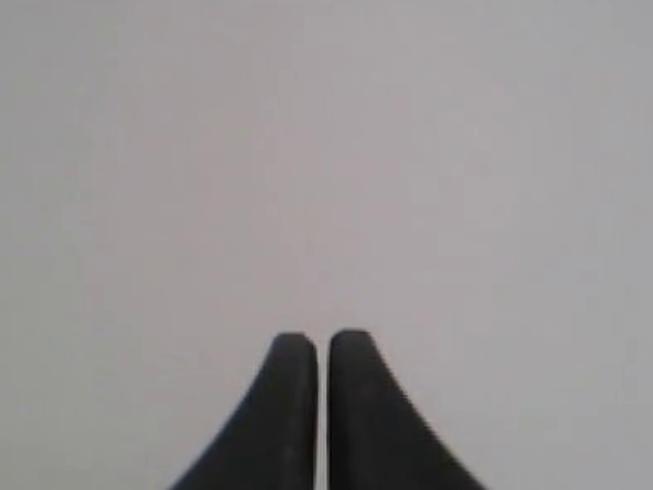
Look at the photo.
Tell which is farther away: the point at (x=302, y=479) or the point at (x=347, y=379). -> The point at (x=347, y=379) lies farther out.
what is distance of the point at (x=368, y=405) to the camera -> About 96 mm from the camera.
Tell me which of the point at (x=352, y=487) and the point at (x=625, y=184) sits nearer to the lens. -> That's the point at (x=352, y=487).
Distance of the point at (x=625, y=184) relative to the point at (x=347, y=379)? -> Roughly 522 mm.
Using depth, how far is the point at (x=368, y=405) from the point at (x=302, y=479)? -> That's roughly 15 mm.
